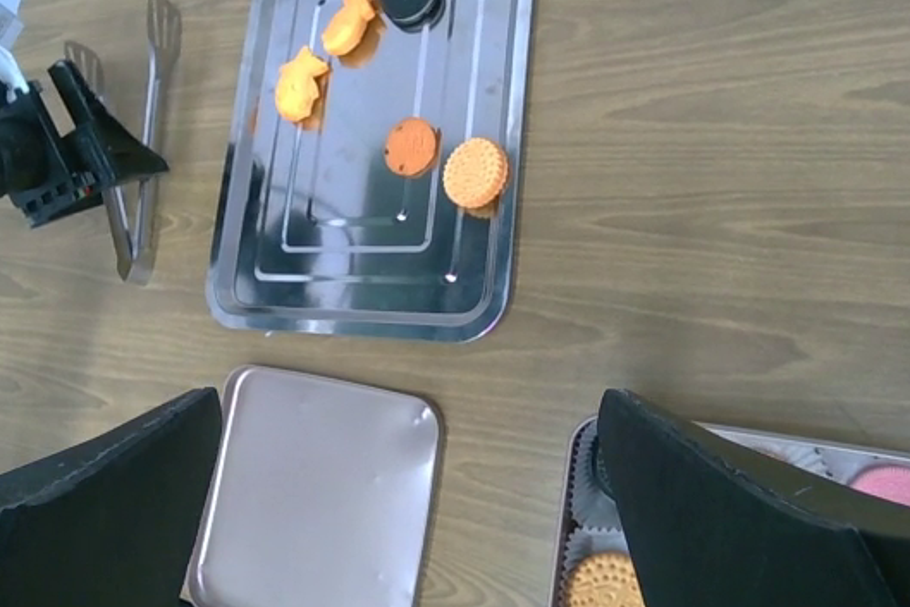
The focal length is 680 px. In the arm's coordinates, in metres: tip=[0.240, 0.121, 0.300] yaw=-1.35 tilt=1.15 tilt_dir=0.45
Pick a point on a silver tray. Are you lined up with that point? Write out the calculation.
Silver tray: pixel (331, 245)
Where the gripper would land, going straight down: (626, 408)
Gap right in the picture ≈ -0.211 m
Gap up in the picture ≈ 0.128 m
Picture right, in the arm's axes = (cos(yaw), sin(yaw)) = (cos(-1.35), sin(-1.35)) = (0.219, -0.976)
Picture up, in the arm's axes = (-sin(yaw), cos(yaw)) = (0.976, 0.219)
Move = gap right × picture right + gap up × picture up = -0.211 × (0.219, -0.976) + 0.128 × (0.976, 0.219) = (0.079, 0.234) m
New position = tip + move = (0.240, 0.121) + (0.079, 0.234) = (0.319, 0.355) m
Length of the move = √(0.079² + 0.234²) = 0.247 m
Lined up (within 0.02 m)? 0.247 ≥ 0.02, so no
